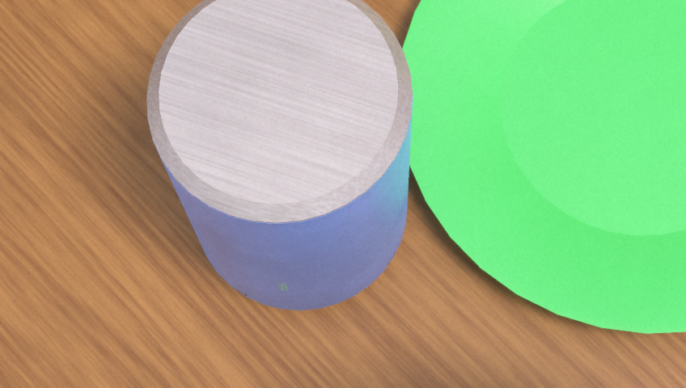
### Determine whether the can at (287, 143) or the surface at (130, 283) is closer to the camera.
The can at (287, 143), by the look of it.

### Determine whether the surface at (553, 69) or the surface at (301, 36) is closer to the camera.
The surface at (301, 36), by the look of it.

### Determine whether the surface at (488, 297) or the surface at (342, 124) is closer to the camera.
The surface at (342, 124), by the look of it.

### Give me the range from the camera to the surface at (683, 225). [cm]
It's roughly 46.2 cm from the lens.

### Tell me how far into the scene the surface at (387, 14) sits, measured from the camera. [cm]
49.5 cm or so.

### The surface at (553, 69) from the can at (287, 143), distance, in cm?
About 15.3 cm.

